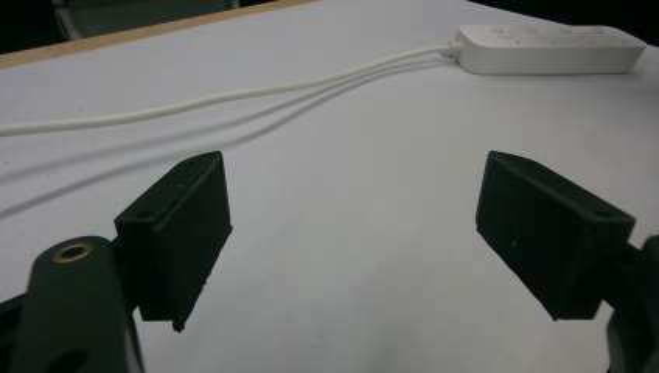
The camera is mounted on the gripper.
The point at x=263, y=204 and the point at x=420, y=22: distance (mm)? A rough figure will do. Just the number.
444
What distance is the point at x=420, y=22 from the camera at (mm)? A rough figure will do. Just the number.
522
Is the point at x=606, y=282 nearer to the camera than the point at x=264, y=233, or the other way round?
point at x=606, y=282
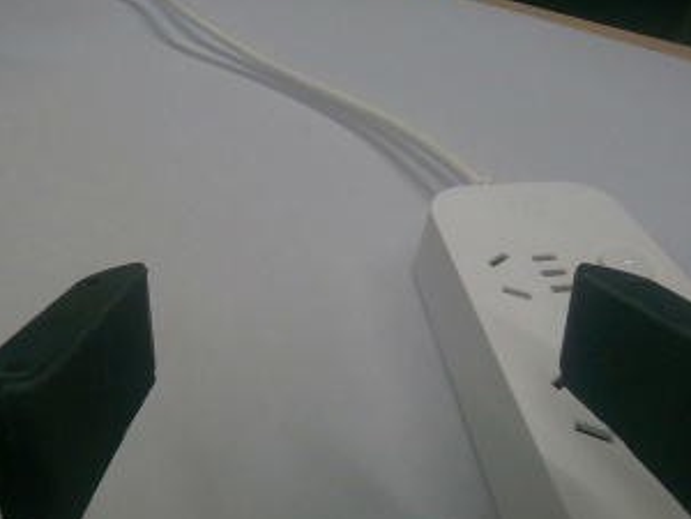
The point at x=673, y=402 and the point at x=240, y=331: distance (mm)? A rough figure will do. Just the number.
120
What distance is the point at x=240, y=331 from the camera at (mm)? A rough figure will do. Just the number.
164
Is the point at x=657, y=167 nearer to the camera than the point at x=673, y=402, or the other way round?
point at x=673, y=402
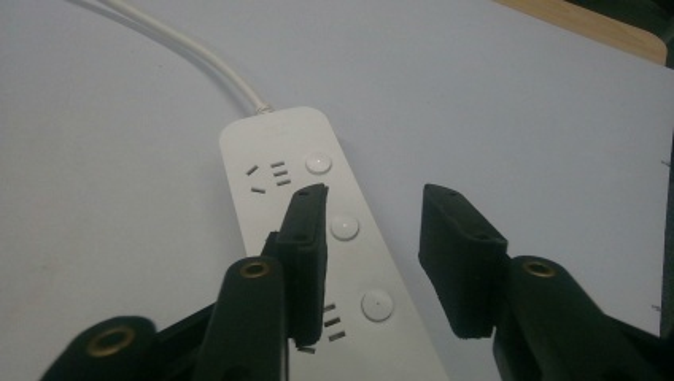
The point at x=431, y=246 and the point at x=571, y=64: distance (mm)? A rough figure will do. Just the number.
316
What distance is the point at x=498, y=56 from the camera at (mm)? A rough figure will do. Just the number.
311
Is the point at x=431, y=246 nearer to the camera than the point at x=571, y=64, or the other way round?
point at x=431, y=246
